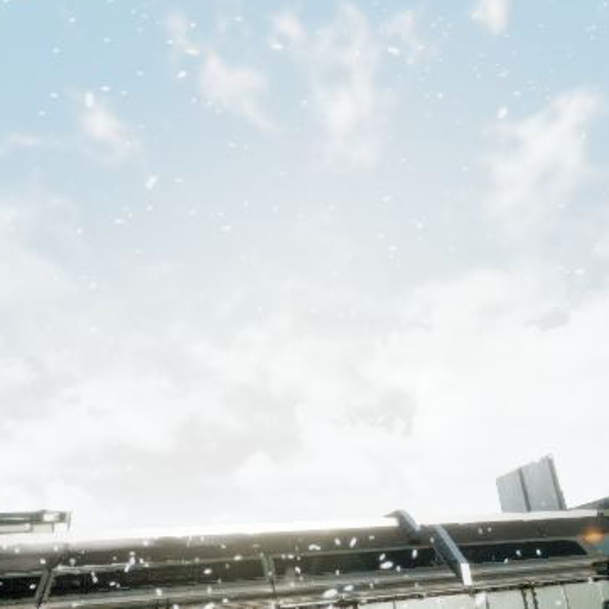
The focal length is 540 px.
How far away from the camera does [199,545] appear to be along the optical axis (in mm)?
10958

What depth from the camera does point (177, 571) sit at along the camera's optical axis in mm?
13094

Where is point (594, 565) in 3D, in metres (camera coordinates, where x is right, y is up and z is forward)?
(6.23, -5.70, 10.36)

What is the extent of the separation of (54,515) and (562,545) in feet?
48.2

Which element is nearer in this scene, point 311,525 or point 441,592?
point 441,592

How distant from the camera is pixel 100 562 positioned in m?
10.2

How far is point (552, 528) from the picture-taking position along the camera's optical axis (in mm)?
12736

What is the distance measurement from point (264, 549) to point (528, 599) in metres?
5.38

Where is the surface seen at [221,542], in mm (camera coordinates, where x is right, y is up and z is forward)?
(-1694, -5175, 11145)

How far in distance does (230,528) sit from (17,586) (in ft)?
16.7

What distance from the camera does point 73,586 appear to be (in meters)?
12.7

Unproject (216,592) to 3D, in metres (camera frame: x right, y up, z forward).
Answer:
(-1.44, -4.98, 8.80)

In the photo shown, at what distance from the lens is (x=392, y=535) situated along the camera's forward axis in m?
11.9

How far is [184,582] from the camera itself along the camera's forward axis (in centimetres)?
1367

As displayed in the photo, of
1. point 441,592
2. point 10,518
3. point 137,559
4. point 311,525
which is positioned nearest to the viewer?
point 441,592

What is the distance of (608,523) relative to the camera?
13.2 m

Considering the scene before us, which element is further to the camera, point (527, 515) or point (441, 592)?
point (527, 515)

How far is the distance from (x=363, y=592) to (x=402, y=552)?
8.26 feet

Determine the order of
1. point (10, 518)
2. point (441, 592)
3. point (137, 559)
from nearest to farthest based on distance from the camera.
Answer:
point (441, 592) < point (137, 559) < point (10, 518)

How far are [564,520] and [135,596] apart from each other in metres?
10.9

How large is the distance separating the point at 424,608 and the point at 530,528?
5.34 m

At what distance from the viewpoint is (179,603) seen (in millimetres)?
8520
